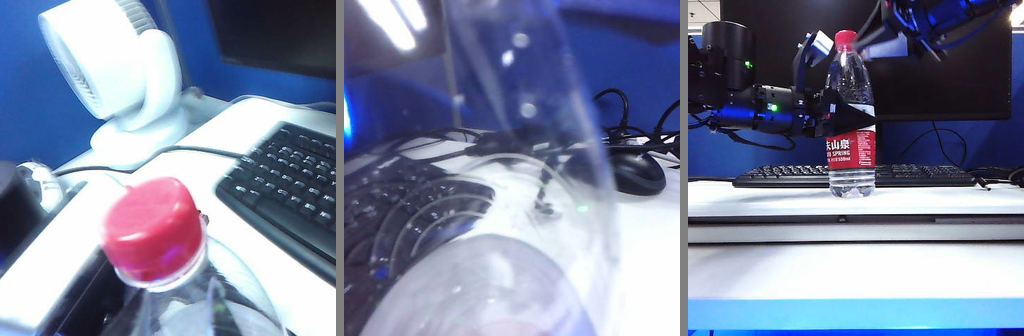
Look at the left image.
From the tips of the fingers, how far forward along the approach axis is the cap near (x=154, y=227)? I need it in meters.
0.006
